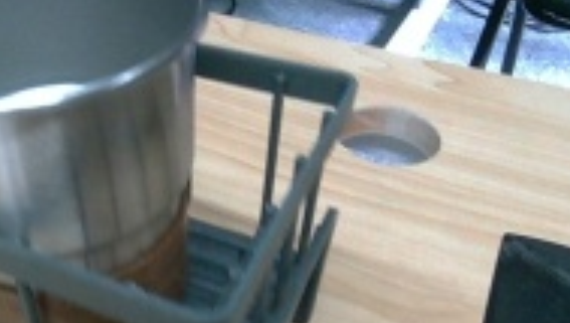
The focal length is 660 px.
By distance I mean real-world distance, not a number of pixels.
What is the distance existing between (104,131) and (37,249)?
32 mm

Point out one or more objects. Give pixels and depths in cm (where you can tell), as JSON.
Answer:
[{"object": "steel cup", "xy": [34, 116], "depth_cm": 11.0}, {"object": "rack", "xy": [263, 291]}]

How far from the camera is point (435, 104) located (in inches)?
14.55

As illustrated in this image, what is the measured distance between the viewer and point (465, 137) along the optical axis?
1.136ft

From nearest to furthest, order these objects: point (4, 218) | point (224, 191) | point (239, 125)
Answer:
point (4, 218)
point (224, 191)
point (239, 125)

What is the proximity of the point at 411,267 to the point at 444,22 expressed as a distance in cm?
163.0

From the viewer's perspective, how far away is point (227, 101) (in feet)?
1.173

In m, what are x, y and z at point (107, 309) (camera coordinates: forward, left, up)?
(0.116, 0.033, -0.027)

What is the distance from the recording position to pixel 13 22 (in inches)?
6.20

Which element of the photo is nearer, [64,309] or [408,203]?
[64,309]

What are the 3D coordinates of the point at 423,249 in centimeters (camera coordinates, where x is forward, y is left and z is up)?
(28.1, -5.4, -3.6)

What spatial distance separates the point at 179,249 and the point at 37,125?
0.063 metres

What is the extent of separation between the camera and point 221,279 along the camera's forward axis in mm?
202

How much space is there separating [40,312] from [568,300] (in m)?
0.104

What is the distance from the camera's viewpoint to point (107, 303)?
0.379ft

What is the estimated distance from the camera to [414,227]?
29.0 cm

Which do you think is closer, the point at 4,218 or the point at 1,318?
the point at 4,218

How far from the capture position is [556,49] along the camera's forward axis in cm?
175.4
